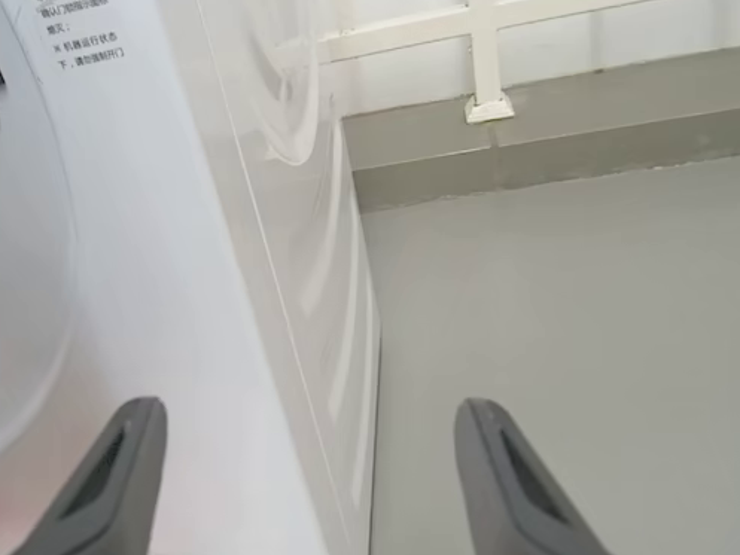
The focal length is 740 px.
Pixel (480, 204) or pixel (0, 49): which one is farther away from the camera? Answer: pixel (480, 204)
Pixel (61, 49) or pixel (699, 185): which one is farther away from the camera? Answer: pixel (699, 185)
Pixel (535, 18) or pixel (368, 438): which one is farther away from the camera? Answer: pixel (535, 18)
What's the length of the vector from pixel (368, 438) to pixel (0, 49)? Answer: 0.47 metres
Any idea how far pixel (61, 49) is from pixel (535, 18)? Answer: 1.08 metres
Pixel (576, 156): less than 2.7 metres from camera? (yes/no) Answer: yes
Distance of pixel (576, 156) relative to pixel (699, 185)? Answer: 0.18 metres
